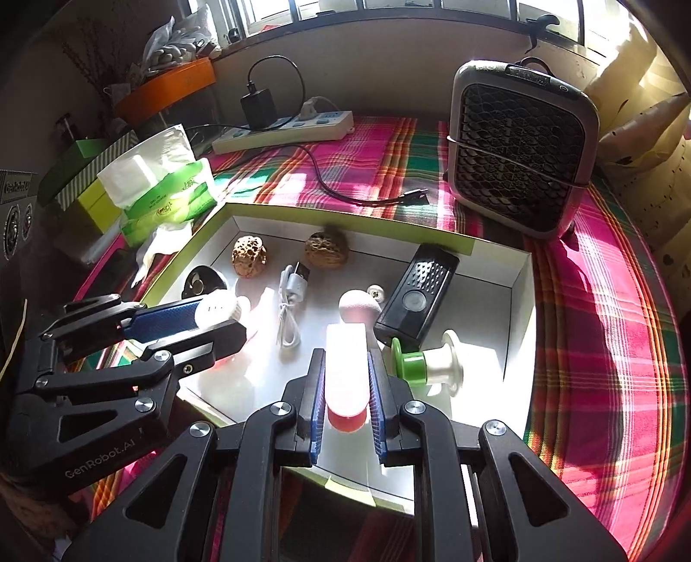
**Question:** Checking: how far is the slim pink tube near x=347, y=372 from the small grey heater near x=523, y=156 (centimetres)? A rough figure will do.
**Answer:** 18 centimetres

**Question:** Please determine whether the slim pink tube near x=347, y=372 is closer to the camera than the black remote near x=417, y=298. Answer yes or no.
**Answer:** Yes

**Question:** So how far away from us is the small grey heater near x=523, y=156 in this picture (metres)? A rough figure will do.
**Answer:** 0.14 metres

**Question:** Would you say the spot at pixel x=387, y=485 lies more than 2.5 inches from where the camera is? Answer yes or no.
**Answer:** Yes

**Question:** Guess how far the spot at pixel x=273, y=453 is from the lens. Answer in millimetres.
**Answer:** 61 millimetres

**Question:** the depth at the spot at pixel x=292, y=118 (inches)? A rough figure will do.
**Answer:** 13 inches

